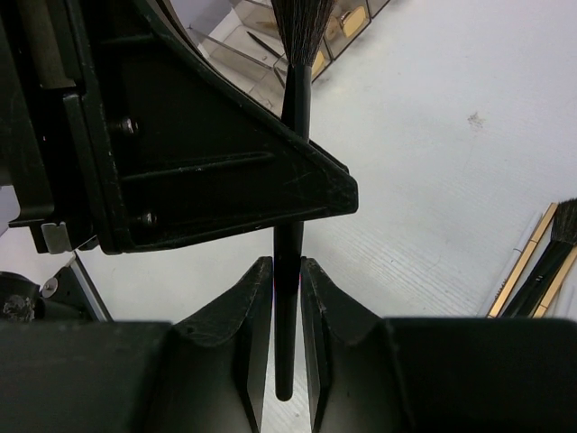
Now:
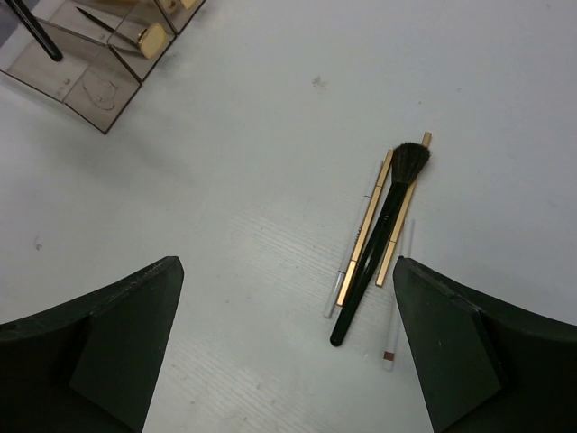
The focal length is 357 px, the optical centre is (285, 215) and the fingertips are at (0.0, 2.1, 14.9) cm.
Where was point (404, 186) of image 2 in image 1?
[567, 247]
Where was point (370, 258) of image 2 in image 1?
[514, 317]
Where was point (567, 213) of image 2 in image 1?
out of view
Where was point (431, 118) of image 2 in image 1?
out of view
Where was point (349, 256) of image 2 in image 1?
[486, 310]
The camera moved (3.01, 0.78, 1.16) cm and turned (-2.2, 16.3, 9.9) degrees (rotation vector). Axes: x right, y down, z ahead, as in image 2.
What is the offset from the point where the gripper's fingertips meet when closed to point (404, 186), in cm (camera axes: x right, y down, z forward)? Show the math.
In image 1: (567, 247)
Lens distortion: small, but the parallax is too slight for a reliable depth
Depth ≈ 31.1 cm
Right of the camera = (x - centre x) · depth / focal length = (404 - 285) · 31.1 / 357 = 10.4 cm
Down from the camera = (y - centre y) · depth / focal length = (186 - 215) · 31.1 / 357 = -2.5 cm
Offset = (right, down, depth) - fingertips = (10.4, -2.5, 31.1) - (0.0, 2.1, 14.9) = (10.4, -4.6, 16.2) cm
Would the fingertips close on that exact spot? no
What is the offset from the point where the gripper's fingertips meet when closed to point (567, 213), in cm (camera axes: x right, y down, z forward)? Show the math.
In image 1: out of view, so can't triangulate
Depth ≈ 28.7 cm
Right of the camera ≈ 23.1 cm
Down from the camera ≈ -0.2 cm
Offset = (right, down, depth) - fingertips = (23.1, -0.2, 28.7) - (0.0, 2.1, 14.9) = (23.1, -2.3, 13.8) cm
Would the fingertips close on that exact spot? no
